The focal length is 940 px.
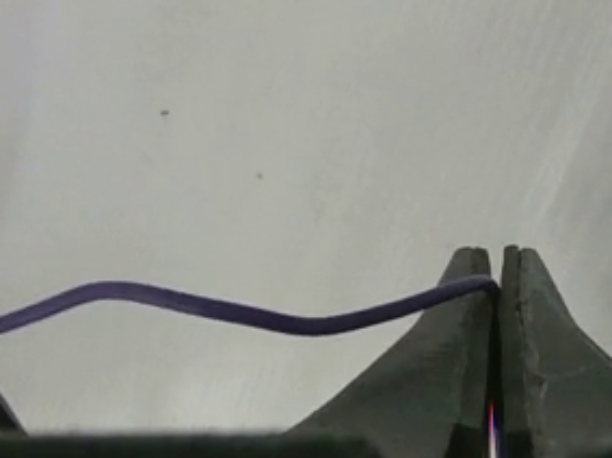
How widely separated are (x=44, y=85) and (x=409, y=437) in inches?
10.82

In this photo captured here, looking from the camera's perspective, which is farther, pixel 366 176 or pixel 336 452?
pixel 366 176

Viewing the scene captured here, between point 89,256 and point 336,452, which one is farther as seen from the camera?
point 89,256

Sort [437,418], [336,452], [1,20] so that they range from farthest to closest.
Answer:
[1,20] → [437,418] → [336,452]

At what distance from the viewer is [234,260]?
0.823 ft

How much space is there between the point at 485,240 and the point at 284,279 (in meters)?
0.07

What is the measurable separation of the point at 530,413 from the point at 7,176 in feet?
0.98

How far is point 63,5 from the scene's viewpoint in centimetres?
31.7

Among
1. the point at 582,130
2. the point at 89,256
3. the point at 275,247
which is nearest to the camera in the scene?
the point at 582,130

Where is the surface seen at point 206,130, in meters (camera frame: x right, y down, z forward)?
(-0.025, -0.026, 0.258)

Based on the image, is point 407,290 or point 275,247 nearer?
point 407,290

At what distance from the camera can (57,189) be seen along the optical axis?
0.32m

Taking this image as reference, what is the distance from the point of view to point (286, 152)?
0.23m

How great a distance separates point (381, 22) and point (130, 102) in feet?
0.35

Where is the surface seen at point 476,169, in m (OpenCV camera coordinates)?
(0.035, -0.012, 0.186)

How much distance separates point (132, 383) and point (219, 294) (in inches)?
2.06

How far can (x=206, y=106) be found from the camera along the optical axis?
258 millimetres

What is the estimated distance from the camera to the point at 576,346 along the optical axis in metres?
0.10

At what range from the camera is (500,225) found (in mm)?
182

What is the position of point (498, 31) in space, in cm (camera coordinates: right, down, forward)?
(3.8, -3.9, 18.0)

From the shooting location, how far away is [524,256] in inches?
5.27

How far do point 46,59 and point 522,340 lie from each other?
0.852 ft

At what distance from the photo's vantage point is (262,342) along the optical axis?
0.24m
